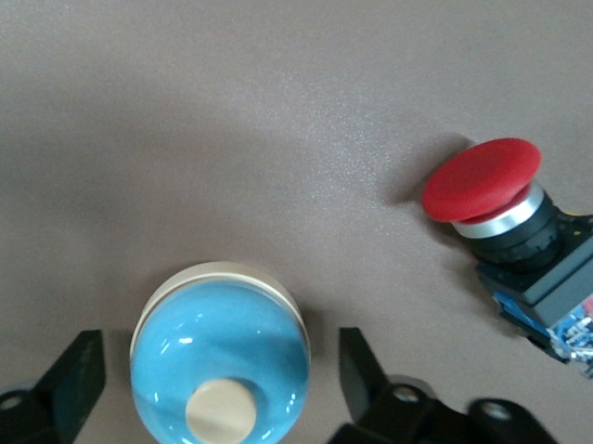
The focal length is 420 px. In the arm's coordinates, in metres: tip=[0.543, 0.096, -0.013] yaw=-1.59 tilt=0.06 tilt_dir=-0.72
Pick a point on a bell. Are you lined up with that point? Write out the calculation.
Bell: pixel (226, 348)
Where the gripper would land: (220, 338)
Error right in the picture ~ 0.003 m
Error up in the picture ~ 0.014 m (as if seen from straight overhead; perspective puts the point's pixel below the landing spot)
Picture right, in the arm's axes = (cos(yaw), sin(yaw)) = (cos(-1.59), sin(-1.59)) = (-0.019, -1.000)
Picture up, in the arm's axes = (-sin(yaw), cos(yaw)) = (1.000, -0.019)
Move = error right * picture right + error up * picture up = 0.003 * (-0.019, -1.000) + 0.014 * (1.000, -0.019) = (0.014, -0.003) m
New position = tip + move = (0.543, 0.096) + (0.014, -0.003) = (0.557, 0.093) m
Length of the move = sqrt(0.014**2 + (-0.003)**2) = 0.014 m
Lined up (within 0.02 m)? 0.014 < 0.02, so yes
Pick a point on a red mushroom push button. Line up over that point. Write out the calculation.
Red mushroom push button: pixel (501, 207)
Where the gripper would land: (220, 338)
Error right in the picture ~ 0.089 m
Error up in the picture ~ 0.054 m
Picture right, in the arm's axes = (cos(yaw), sin(yaw)) = (cos(-1.59), sin(-1.59)) = (-0.019, -1.000)
Picture up, in the arm's axes = (-sin(yaw), cos(yaw)) = (1.000, -0.019)
Move = error right * picture right + error up * picture up = 0.089 * (-0.019, -1.000) + 0.054 * (1.000, -0.019) = (0.052, -0.090) m
New position = tip + move = (0.543, 0.096) + (0.052, -0.090) = (0.595, 0.006) m
Length of the move = sqrt(0.052**2 + (-0.090)**2) = 0.104 m
Already lined up (within 0.02 m)? 0.104 >= 0.02, so no
